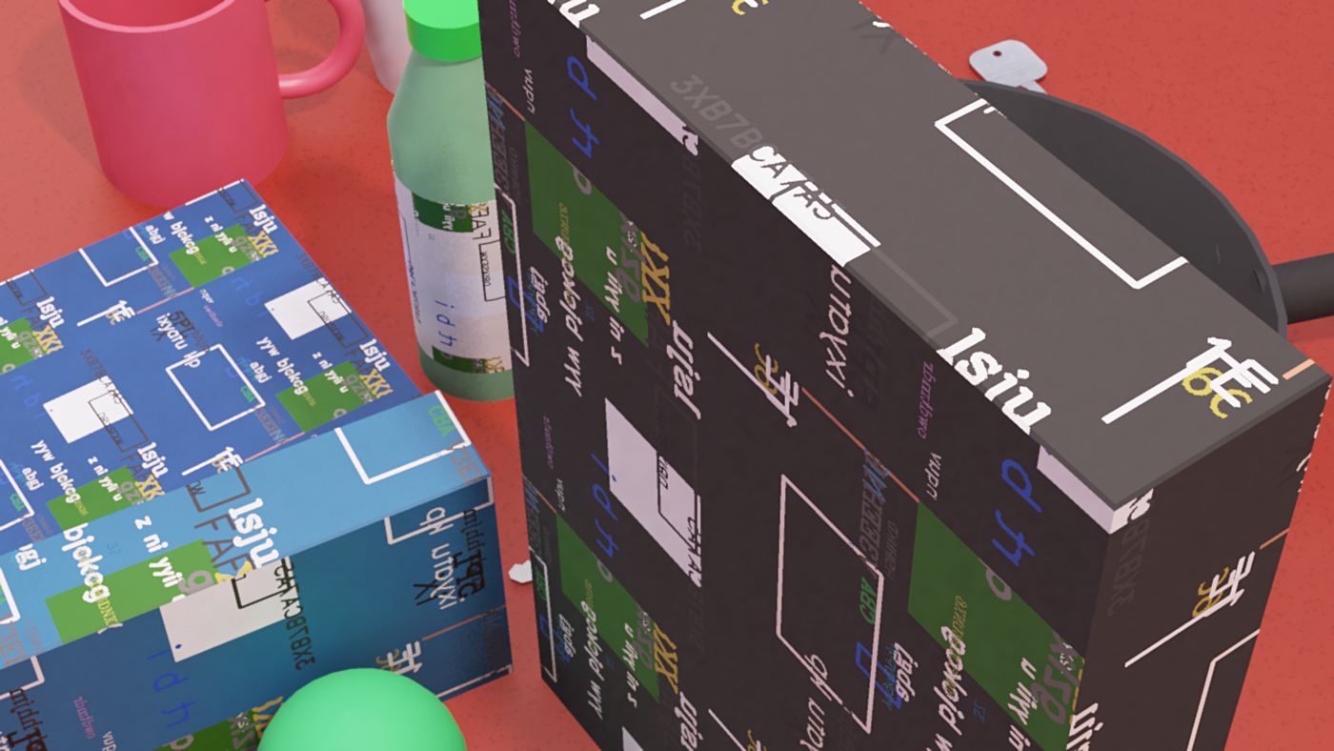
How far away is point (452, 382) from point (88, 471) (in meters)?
0.130

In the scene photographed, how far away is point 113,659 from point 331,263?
0.259 metres

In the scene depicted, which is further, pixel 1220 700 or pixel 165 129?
pixel 165 129

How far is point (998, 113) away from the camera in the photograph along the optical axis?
1.533 feet

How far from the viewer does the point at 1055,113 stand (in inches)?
33.45

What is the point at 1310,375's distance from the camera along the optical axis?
41.6 cm

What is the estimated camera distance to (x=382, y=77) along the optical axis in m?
0.925

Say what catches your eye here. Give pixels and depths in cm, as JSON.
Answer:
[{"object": "bottle", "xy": [450, 204], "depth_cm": 74.1}]

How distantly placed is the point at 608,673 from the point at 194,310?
0.237m

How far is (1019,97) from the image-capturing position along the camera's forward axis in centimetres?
85.3

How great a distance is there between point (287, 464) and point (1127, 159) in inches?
13.72

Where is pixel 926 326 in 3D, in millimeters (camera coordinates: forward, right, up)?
(426, 49, 9)

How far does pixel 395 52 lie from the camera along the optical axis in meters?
0.903

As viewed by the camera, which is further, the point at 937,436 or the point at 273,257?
the point at 273,257

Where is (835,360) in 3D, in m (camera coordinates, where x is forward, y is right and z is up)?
(0.458, 0.034, 0.003)

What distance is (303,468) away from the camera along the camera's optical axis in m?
0.660

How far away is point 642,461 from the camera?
0.571 m

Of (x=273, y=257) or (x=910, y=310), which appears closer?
(x=910, y=310)
